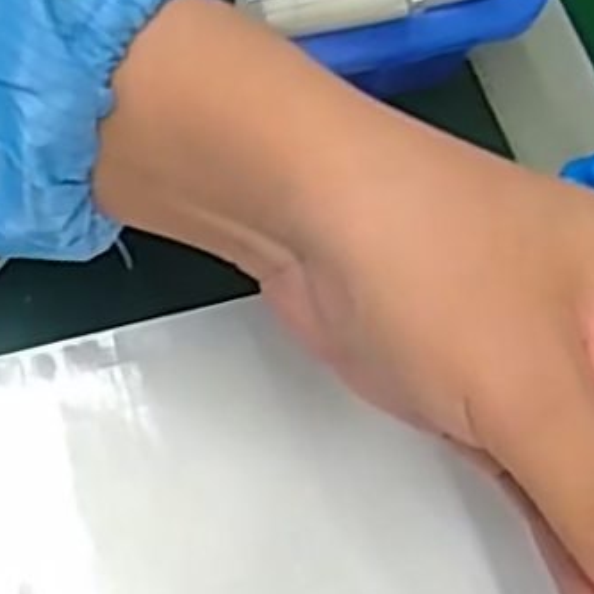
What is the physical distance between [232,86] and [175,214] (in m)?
0.035

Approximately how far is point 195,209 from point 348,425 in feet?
0.362

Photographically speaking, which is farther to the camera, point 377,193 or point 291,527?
point 291,527

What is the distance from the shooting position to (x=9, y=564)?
35.1 cm

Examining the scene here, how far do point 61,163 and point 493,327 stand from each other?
104 millimetres

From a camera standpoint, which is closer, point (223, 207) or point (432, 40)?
point (223, 207)

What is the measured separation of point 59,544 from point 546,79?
9.72 inches

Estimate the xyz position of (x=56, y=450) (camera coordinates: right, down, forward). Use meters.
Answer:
(-0.076, 0.048, 0.362)

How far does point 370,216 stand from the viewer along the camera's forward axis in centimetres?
26.1

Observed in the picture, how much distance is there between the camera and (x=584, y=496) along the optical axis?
0.823 feet

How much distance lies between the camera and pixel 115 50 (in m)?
0.268

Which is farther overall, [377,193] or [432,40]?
[432,40]

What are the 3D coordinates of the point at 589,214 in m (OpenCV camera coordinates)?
(0.062, -0.017, 0.261)

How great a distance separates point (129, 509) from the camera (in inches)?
14.08

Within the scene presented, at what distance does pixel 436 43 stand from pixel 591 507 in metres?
0.165

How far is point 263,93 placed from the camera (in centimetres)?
27.4

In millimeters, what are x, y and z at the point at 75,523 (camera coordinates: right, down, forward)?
(-68, 70, 356)

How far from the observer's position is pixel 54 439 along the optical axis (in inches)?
14.29

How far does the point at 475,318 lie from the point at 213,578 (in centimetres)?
14.5

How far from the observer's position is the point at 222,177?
271 mm

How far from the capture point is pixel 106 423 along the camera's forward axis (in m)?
0.366
